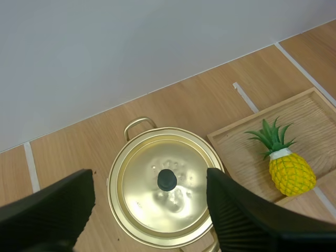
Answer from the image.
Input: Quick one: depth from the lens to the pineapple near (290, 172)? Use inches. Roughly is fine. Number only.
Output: 12
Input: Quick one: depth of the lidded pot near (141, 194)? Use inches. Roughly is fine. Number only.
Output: 11
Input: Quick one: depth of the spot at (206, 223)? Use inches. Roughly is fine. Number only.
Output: 11
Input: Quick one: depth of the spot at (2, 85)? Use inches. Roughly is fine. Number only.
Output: 11
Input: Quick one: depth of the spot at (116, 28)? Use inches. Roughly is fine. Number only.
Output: 11
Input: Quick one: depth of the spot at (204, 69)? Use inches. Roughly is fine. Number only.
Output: 19
